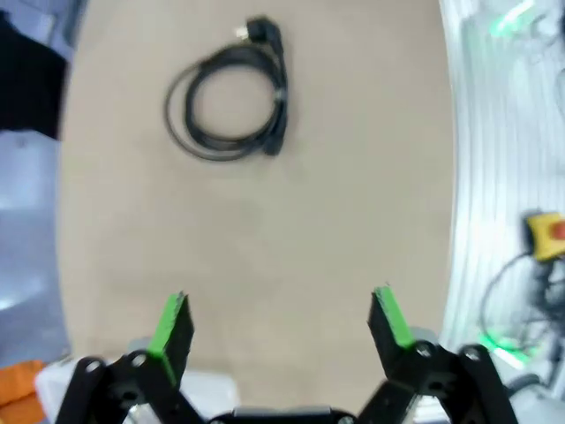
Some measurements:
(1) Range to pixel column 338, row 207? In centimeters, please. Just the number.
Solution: 39.8
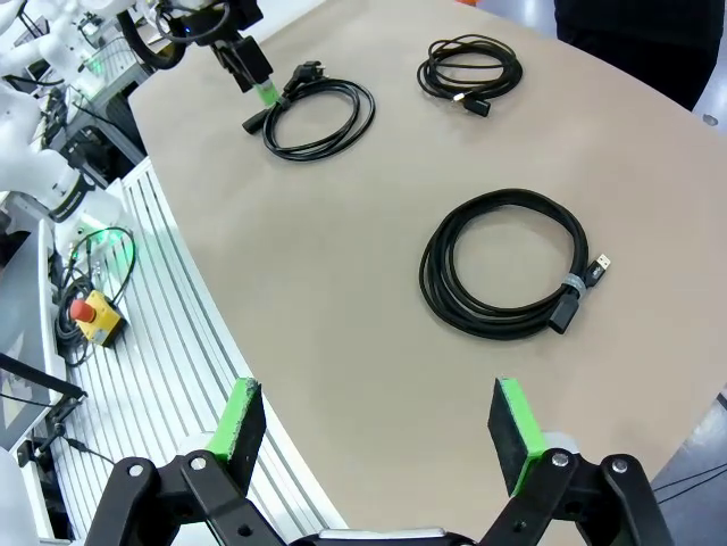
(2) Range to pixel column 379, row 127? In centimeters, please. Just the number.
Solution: 49.4
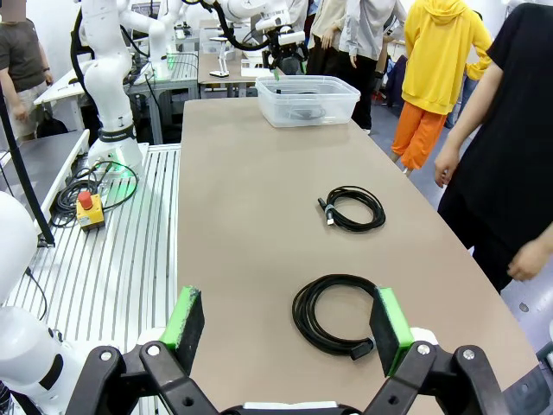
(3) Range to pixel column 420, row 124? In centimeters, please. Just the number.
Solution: 188.6
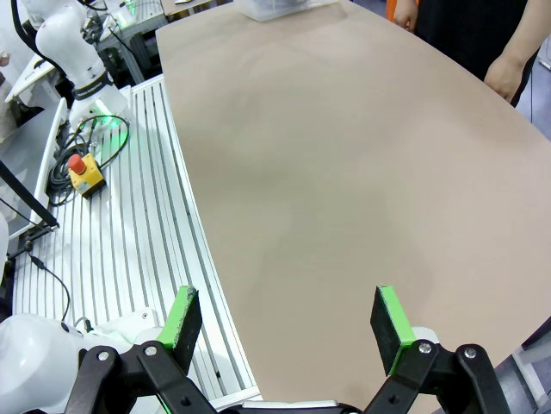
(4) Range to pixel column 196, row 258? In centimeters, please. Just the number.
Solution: 54.4
